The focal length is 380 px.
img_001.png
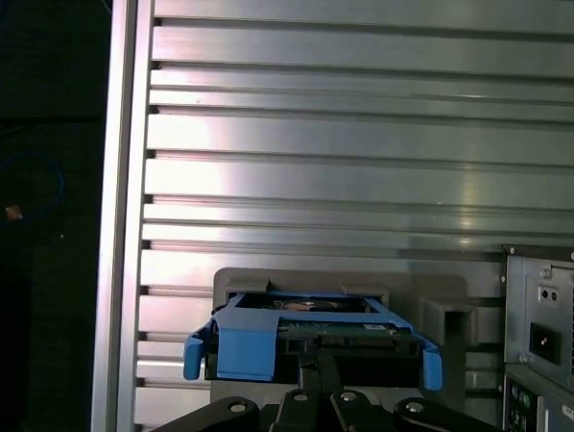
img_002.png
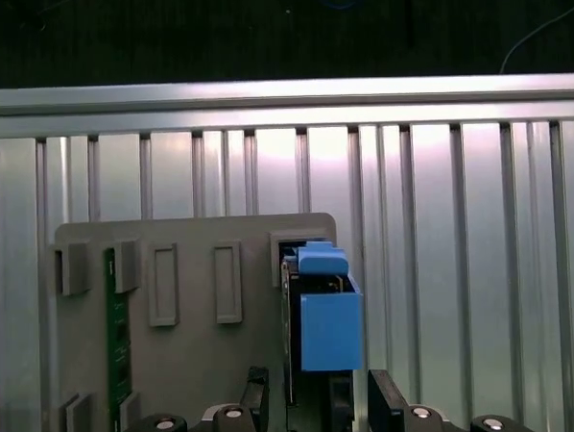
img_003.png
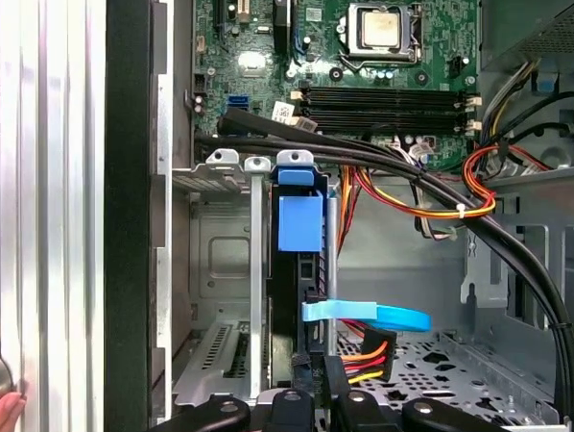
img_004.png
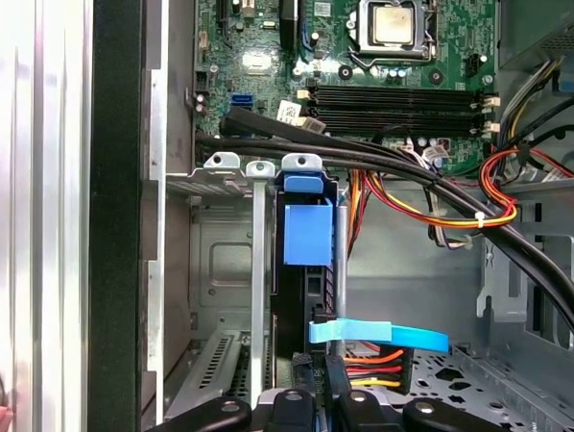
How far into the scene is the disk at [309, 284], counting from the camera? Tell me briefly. The depth is 17.0 cm.
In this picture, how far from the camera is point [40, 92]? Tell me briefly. Depth: 32.1 cm.
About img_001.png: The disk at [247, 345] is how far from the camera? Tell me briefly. Roughly 17.1 cm from the viewpoint.
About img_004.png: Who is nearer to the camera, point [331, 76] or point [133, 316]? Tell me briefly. That's point [133, 316].
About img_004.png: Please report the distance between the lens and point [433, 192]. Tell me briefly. It's 25.3 cm away.
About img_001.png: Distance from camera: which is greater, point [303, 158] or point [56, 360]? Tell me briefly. The farther one is point [56, 360].
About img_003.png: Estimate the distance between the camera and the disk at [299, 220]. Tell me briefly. Maybe 18.1 cm.
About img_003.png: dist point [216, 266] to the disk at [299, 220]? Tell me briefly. Straight line: 17.3 cm.
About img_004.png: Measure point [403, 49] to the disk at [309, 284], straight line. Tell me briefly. Roughly 23.1 cm.
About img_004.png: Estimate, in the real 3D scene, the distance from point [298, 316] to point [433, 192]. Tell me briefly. Looks like 14.0 cm.
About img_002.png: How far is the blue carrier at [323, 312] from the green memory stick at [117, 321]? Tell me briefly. About 18.8 cm.
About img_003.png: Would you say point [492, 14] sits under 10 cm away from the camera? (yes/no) no
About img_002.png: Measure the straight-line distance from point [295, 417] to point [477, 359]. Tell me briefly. Around 21.3 cm, point to point.
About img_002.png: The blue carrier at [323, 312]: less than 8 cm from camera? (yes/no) no
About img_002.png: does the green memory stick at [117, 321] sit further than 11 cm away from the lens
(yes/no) yes
